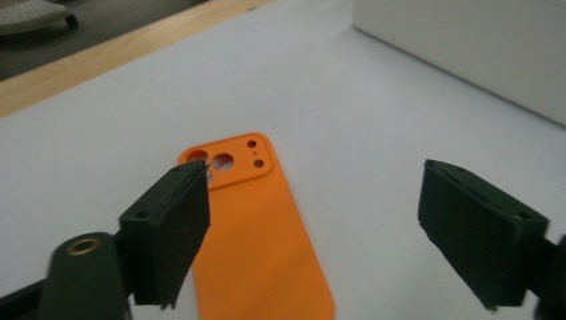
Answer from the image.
The camera's distance to the orange phone case at (259, 248) comes out to 0.184 m.
The estimated depth of the point at (23, 259) from the camera is 0.190 m.
The estimated depth of the point at (453, 235) from the camera is 0.081 m.
The estimated depth of the point at (122, 82) from the camera is 0.295 m.
The distance from the camera to the point at (70, 131) is 0.256 m.
Of the point at (52, 74) and the point at (525, 42), the camera is closer to the point at (525, 42).
